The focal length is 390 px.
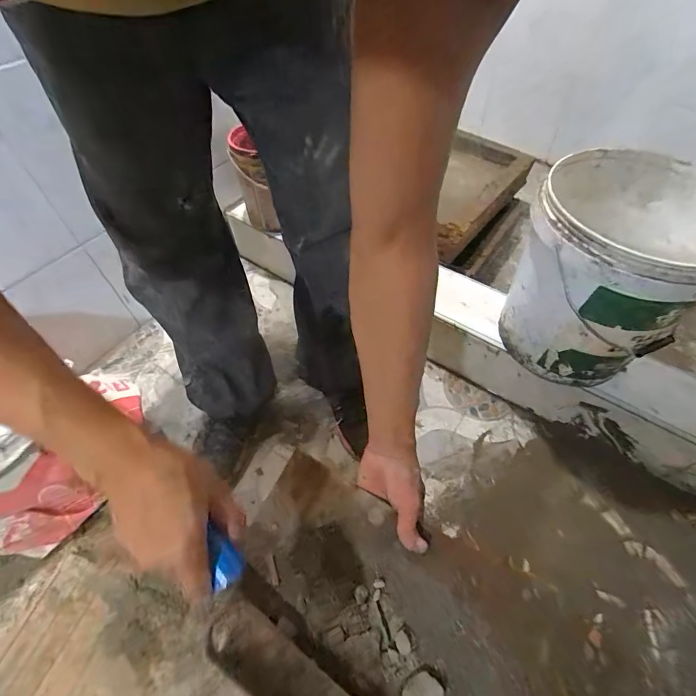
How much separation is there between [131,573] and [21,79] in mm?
742

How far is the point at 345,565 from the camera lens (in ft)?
1.50

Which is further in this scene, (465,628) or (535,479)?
(535,479)

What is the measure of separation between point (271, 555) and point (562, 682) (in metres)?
0.53

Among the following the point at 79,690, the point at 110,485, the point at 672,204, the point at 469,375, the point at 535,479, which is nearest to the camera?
the point at 110,485

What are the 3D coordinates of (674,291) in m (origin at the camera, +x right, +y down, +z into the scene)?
(0.440, -0.076, 0.502)

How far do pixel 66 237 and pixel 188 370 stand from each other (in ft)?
1.16

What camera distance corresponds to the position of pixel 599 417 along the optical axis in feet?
2.50

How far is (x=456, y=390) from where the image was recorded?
92.0cm

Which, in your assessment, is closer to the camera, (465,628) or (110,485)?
(110,485)

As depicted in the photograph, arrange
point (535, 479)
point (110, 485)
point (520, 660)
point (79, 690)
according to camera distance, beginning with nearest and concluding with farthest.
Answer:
point (110, 485) → point (79, 690) → point (520, 660) → point (535, 479)

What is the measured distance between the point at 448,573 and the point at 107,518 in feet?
2.22

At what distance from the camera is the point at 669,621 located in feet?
2.10

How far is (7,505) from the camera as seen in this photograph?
68.1 centimetres

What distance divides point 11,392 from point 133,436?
0.263ft

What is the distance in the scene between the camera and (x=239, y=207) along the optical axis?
1.04 meters

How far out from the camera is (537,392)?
2.638ft

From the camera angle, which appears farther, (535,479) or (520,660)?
(535,479)

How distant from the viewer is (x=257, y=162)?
0.84 m

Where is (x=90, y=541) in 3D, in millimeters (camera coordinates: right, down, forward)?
(-481, 365, 746)

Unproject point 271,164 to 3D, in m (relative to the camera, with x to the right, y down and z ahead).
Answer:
(-0.104, -0.252, 0.536)

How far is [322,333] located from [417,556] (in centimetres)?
42.7

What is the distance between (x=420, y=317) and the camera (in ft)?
1.27
